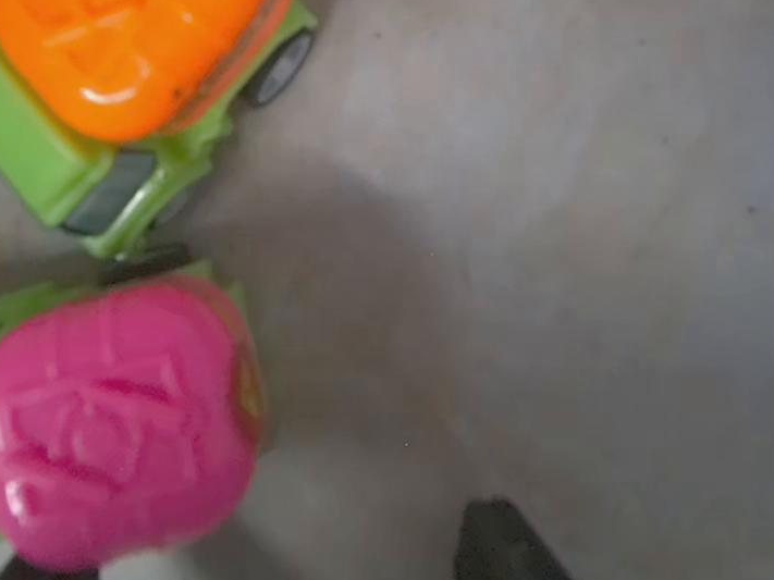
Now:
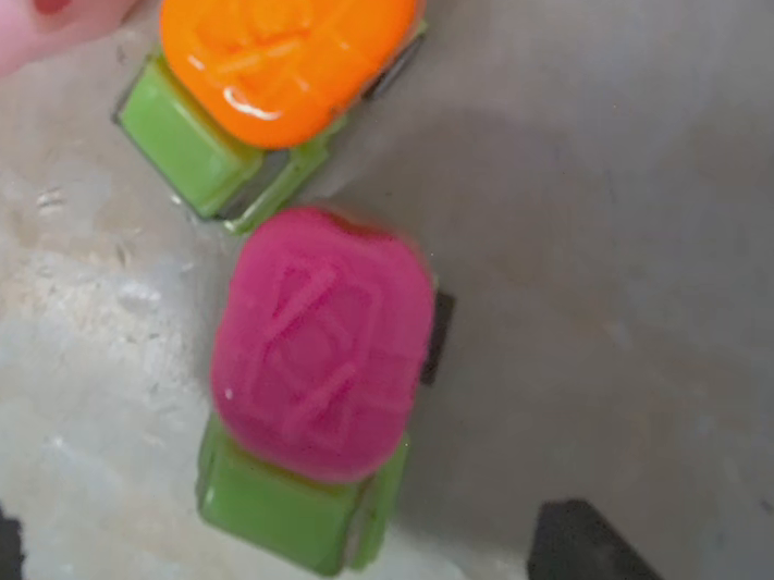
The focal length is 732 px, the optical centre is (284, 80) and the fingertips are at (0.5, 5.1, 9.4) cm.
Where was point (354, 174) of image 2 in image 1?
[198, 224]
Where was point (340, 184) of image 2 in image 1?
[183, 234]
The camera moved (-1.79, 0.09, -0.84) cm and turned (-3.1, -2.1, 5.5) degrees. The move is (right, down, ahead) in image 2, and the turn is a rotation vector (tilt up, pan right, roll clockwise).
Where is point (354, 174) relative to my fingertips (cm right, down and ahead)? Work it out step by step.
Same point in image 1: (198, 224)
Lens distortion: small
With the camera's turn undone = (198, 224) rotated by (3.1, 2.1, -5.5) degrees = (238, 189)
Disparity in x = 238 − 354 = -116 px
Pixels from centre = 238 − 284 = -46 px
Depth = (focal length × move right − pixels from centre × move ahead) ÷ disparity = (732 × (-1.79) − (-46) × (-0.84)) ÷ (-116) = (-1310.28 − 38.64) ÷ (-116) = -1348.92 ÷ (-116) = 11.6 cm
Right of the camera = (x − centre x) × depth ÷ focal length = (354 − 284) × 11.6 ÷ 732 = 1.1 cm
Down from the camera = (y − centre y) × depth ÷ focal length = (174 − 80) × 11.6 ÷ 732 = 1.5 cm
Offset = (right, down, depth) − fingertips = (1.1, 1.5, 11.6) − (0.5, 5.1, 9.4) = (0.6, -3.6, 2.2) cm
Would closing now pinch that exact spot? no
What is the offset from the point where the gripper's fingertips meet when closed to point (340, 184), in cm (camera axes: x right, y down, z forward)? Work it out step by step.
Same point in image 1: (183, 234)
Lens distortion: small
With the camera's turn undone = (183, 234) rotated by (3.1, 2.1, -5.5) degrees = (224, 200)
Disparity in x = 224 − 340 = -116 px
Pixels from centre = 224 − 284 = -60 px
Depth = (focal length × move right − pixels from centre × move ahead) ÷ disparity = (732 × (-1.79) − (-60) × (-0.84)) ÷ (-116) = (-1310.28 − 50.4) ÷ (-116) = -1360.68 ÷ (-116) = 11.7 cm
Right of the camera ≈ 0.9 cm
Down from the camera ≈ 1.5 cm
Offset = (right, down, depth) − fingertips = (0.9, 1.5, 11.7) − (0.5, 5.1, 9.4) = (0.4, -3.6, 2.3) cm
Would closing now pinch that exact spot? no
